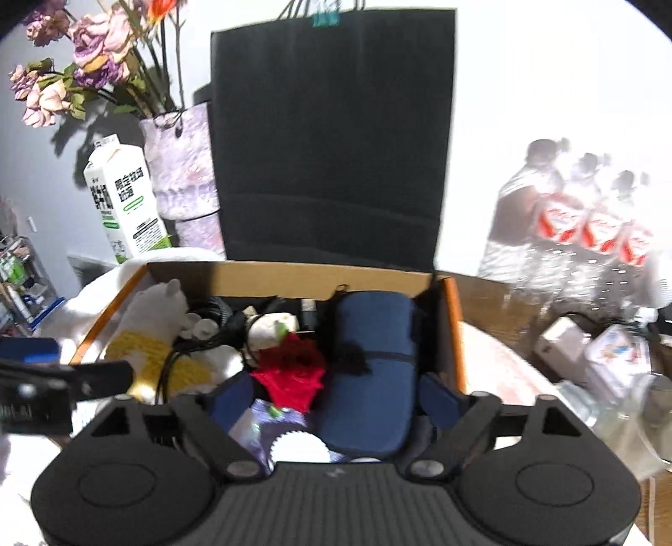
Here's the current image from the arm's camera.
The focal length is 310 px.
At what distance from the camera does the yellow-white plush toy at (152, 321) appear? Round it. 23 centimetres
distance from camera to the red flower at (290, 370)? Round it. 22 centimetres
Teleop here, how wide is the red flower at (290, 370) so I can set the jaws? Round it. 5 centimetres
